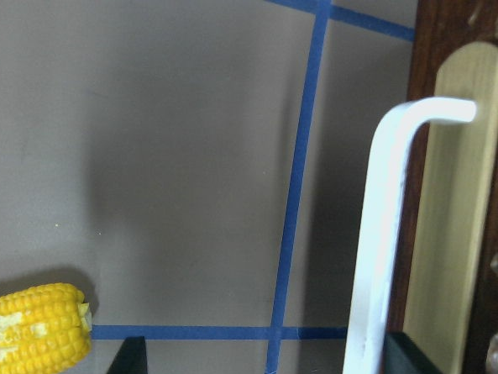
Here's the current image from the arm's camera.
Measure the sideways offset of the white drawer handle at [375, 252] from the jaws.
Right by 3.8 cm.

